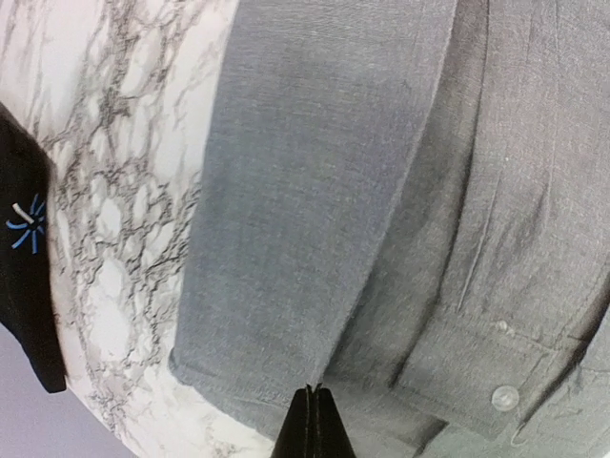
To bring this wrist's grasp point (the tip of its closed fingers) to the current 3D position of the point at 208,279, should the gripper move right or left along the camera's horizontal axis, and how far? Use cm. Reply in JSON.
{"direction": "left", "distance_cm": 5.0}

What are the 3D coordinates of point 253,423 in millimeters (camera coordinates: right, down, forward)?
(-33, 108, 162)

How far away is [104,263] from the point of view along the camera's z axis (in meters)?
0.182

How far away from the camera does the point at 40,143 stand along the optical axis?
0.184 meters

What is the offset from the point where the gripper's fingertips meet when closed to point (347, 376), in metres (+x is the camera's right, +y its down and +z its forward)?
(0.015, 0.009, 0.039)

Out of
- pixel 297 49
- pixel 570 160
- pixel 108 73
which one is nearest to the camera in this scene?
pixel 570 160

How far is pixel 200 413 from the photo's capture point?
190 millimetres

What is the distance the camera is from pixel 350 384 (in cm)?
13.2

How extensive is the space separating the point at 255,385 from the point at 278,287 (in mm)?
59

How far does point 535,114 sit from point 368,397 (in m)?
0.130

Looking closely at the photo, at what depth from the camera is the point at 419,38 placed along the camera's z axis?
90mm

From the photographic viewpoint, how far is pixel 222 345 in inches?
5.96

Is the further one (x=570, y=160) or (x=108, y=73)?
(x=108, y=73)

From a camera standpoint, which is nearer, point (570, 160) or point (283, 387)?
point (570, 160)

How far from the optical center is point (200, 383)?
16.5 centimetres

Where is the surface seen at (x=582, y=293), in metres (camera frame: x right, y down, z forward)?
(0.099, 0.021, 0.087)

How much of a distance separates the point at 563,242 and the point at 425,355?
0.067 meters

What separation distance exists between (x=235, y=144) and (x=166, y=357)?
14.4cm

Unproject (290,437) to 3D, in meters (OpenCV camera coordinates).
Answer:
(-0.005, 0.047, 0.065)

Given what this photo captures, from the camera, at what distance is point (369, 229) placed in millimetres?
112

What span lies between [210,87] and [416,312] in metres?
0.124

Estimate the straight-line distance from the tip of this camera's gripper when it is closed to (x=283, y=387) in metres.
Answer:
0.058

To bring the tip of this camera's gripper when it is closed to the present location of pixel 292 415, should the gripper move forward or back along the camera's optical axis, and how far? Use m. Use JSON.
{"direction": "back", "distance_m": 0.018}

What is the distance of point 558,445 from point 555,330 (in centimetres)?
7.3

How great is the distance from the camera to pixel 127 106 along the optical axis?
0.468 ft

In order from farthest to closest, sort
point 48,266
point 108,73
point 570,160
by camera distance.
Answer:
point 48,266, point 108,73, point 570,160

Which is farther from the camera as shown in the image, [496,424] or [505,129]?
[496,424]
